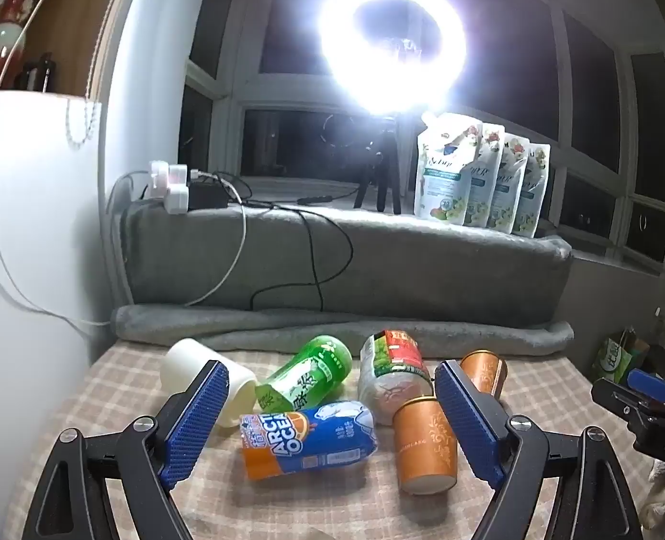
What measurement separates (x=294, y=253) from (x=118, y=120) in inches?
16.08

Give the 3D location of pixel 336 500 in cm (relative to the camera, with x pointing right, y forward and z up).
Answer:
(0.4, 20.7, -20.8)

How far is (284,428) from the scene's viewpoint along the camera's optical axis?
22.3 centimetres

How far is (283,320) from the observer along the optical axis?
1.409 ft

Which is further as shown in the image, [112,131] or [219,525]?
[112,131]

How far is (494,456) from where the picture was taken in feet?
0.19

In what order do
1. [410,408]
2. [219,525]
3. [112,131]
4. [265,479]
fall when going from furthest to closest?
[112,131]
[410,408]
[265,479]
[219,525]

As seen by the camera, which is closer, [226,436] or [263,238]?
[226,436]

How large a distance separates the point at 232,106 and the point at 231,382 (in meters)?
1.08

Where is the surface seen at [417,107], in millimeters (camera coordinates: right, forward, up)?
(156, 468, 300)

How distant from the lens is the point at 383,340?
0.35m

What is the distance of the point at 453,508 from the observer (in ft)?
0.63

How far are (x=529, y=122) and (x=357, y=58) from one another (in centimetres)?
119.0

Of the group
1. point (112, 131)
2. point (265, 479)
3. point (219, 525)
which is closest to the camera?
point (219, 525)

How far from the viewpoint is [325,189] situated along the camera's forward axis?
1155 millimetres

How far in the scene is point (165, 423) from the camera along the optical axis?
6.6 centimetres

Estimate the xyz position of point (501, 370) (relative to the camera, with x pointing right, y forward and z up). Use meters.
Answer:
(0.217, 0.316, -0.127)

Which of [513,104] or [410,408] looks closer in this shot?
[410,408]

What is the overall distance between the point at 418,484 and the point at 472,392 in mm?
190

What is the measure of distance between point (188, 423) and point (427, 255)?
41.5 cm

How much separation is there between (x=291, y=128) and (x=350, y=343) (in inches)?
38.54

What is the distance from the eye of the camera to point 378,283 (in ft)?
1.46

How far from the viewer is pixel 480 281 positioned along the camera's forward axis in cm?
45.4
